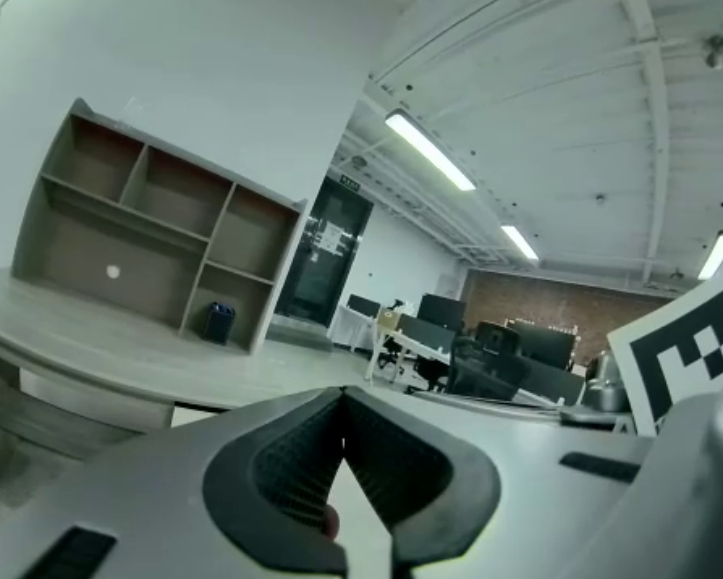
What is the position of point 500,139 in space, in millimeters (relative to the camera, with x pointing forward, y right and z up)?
(2049, 1427, 1473)

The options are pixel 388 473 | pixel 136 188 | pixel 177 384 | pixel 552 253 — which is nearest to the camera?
pixel 388 473

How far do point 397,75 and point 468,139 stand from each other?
1.023 m

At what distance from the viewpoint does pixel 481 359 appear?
4.844ft

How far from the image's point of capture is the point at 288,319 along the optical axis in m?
3.776

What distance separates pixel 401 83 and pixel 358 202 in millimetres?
2474

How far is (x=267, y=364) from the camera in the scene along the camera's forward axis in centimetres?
79.8

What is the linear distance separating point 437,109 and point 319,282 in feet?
9.981

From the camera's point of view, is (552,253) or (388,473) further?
(552,253)

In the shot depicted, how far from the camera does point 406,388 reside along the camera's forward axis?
3.273 m

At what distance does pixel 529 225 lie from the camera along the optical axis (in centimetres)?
346.7

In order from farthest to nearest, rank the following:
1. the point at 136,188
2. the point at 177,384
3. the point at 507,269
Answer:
the point at 507,269, the point at 136,188, the point at 177,384

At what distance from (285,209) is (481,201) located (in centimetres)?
301.0

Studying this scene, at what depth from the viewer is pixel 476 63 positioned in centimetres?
133.6

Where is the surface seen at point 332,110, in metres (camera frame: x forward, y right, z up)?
(0.946, -0.121, 0.815)

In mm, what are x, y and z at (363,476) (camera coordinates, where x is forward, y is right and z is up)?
(94, 2, -82)

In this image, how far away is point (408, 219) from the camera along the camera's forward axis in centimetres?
440.2

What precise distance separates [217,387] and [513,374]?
1.553 meters

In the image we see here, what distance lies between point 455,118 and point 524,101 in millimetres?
679

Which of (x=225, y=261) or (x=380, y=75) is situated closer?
(x=225, y=261)

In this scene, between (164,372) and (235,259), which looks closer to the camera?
(164,372)

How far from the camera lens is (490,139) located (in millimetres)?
2098

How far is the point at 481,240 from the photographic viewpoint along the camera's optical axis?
14.886ft
